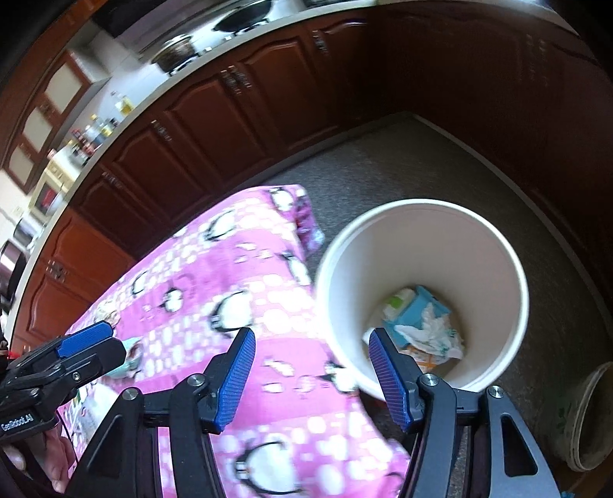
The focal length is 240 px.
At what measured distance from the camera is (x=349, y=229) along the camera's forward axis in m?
0.324

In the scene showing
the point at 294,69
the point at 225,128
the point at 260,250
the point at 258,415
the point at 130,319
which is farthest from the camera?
the point at 225,128

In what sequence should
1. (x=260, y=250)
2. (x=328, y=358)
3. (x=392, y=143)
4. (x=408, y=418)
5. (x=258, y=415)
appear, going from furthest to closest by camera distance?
1. (x=392, y=143)
2. (x=260, y=250)
3. (x=328, y=358)
4. (x=258, y=415)
5. (x=408, y=418)

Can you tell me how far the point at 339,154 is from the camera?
4.032 feet

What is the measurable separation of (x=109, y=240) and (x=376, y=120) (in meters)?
1.789

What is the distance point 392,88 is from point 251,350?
4.696 feet

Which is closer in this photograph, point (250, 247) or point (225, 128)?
point (250, 247)

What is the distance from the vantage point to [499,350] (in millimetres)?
193

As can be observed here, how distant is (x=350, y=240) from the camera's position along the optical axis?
0.325 m

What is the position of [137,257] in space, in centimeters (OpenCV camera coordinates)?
(-116.4, 2.5, 135.0)

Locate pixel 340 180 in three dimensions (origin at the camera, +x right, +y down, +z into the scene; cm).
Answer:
(15.9, -33.0, 110.8)

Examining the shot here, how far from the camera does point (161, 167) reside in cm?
103.3

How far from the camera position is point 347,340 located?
0.346 m

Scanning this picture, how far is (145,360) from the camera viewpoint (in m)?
0.236

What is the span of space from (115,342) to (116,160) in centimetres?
127.6

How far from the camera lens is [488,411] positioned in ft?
0.153

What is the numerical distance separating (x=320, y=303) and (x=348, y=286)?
9.8cm

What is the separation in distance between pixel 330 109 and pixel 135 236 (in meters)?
1.365

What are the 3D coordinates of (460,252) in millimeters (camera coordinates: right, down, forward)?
(240, 0, 319)

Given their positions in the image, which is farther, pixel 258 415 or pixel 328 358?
pixel 328 358

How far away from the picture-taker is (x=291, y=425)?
0.447 ft

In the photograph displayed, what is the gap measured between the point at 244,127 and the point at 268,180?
14.24 inches

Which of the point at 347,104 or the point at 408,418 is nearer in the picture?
the point at 408,418
